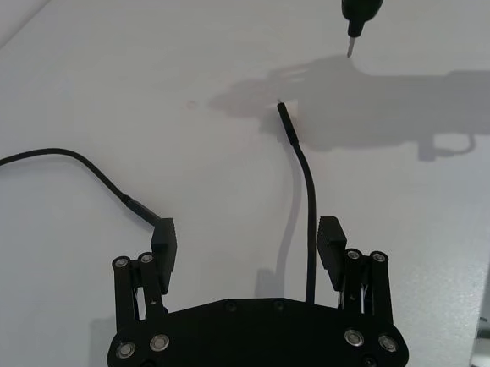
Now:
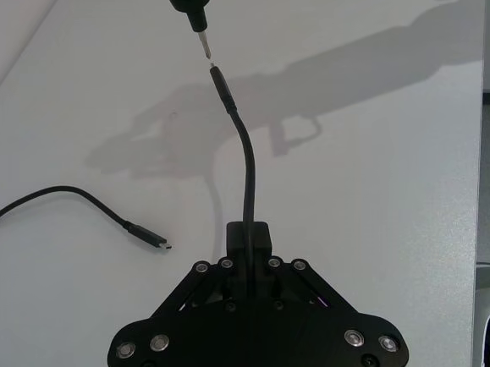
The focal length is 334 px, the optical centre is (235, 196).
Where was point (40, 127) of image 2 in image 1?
[44, 83]
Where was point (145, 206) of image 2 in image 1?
[146, 183]
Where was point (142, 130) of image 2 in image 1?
[154, 104]
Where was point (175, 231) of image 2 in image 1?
[175, 213]
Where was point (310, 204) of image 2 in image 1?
hidden
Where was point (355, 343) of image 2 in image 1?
on the gripper
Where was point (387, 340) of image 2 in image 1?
on the gripper
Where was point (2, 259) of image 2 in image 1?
out of view
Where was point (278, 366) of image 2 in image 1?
on the gripper
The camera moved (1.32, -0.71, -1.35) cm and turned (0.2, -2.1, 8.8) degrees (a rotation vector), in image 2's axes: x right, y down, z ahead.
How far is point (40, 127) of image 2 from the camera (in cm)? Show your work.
In image 1: (44, 83)
Lens distortion: small
With the camera's turn undone = (44, 83) rotated by (-0.2, 2.1, -8.8) degrees = (46, 116)
Parallax in y = 116 - 127 = -11 px
Pixels from centre = 116 - 196 = -80 px
Depth = (focal length * move down - pixels from centre * move ahead) / parallax = (334 * (-0.71) - (-80) * (-1.35)) / (-11) = (-237.14 - 108) / (-11) = -345.14 / (-11) = 31.4 cm
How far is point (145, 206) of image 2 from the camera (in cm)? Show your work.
In image 1: (146, 183)
Lens distortion: small
With the camera's turn undone = (146, 183) rotated by (-0.2, 2.1, -8.8) degrees = (158, 197)
Parallax in x = 158 - 145 = 13 px
Pixels from centre = 158 - 235 = -77 px
Depth = (focal length * move right - pixels from centre * move ahead) / parallax = (334 * 1.32 - (-77) * (-1.35)) / 13 = (440.88 - 103.95) / 13 = 336.93 / 13 = 25.9 cm
